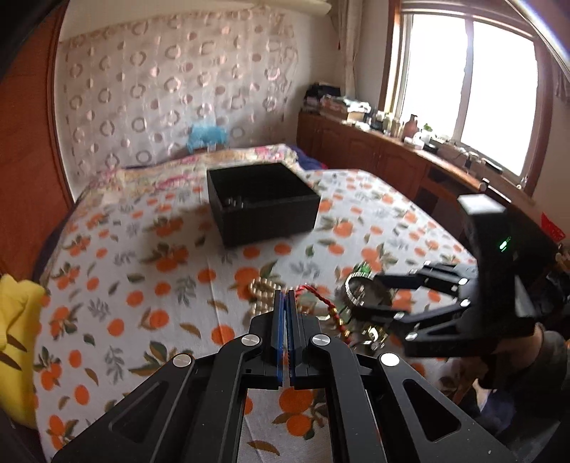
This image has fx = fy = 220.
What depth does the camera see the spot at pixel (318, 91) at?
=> 176.5 cm
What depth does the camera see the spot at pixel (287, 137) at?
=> 216.6 cm
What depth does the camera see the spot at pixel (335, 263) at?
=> 26.3 cm
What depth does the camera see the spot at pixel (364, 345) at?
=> 18.1 cm
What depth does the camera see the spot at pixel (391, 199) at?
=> 42.3 cm
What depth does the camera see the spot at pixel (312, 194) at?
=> 28.5 cm
